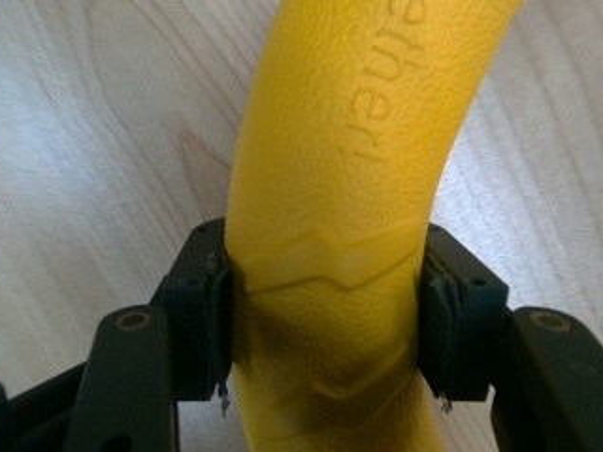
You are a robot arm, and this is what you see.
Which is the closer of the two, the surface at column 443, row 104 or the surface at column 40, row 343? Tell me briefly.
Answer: Closer: the surface at column 443, row 104
